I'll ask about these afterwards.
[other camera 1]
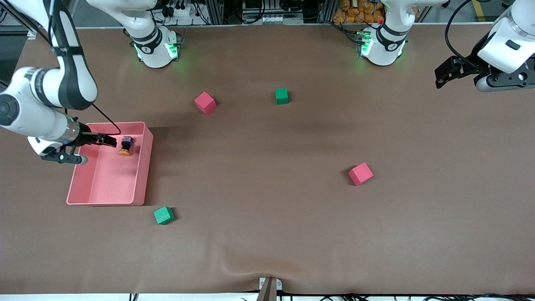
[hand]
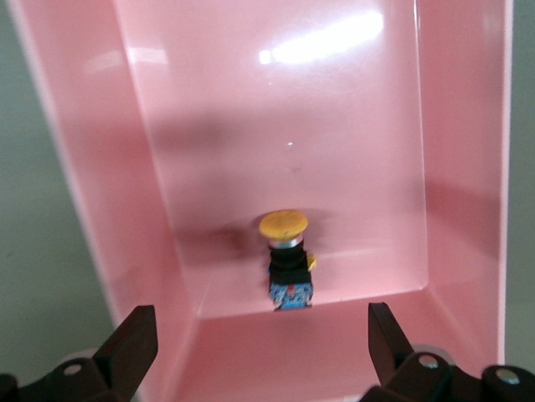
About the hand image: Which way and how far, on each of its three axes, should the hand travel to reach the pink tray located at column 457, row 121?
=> right: 12.5 centimetres, up: 8.9 centimetres, forward: 8.5 centimetres
